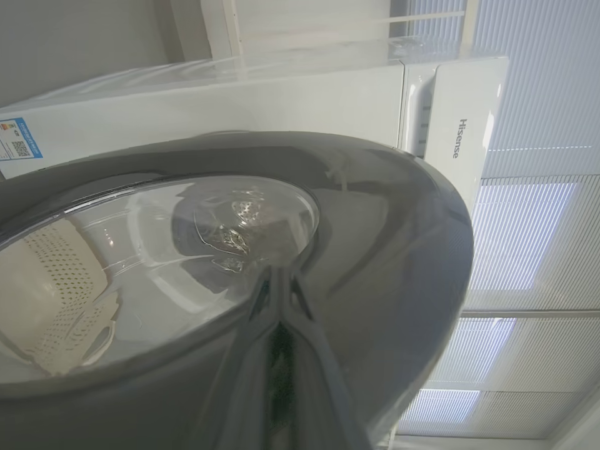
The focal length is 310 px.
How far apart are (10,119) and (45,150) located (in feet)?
0.216

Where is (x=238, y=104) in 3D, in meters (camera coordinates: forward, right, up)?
(0.391, -0.080, 0.157)

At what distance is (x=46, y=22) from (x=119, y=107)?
13.69 inches

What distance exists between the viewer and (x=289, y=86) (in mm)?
376

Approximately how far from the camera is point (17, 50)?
0.488 metres

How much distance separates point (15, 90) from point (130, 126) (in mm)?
273

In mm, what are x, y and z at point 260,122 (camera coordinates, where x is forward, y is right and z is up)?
(398, -51, 134)

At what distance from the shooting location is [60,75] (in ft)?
1.810

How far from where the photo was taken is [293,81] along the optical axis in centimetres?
37.3

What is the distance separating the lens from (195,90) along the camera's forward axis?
0.386 m

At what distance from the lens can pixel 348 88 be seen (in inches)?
14.45

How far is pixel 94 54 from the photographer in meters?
0.615

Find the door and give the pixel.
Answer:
[376, 212]

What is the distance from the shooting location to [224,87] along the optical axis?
1.252ft
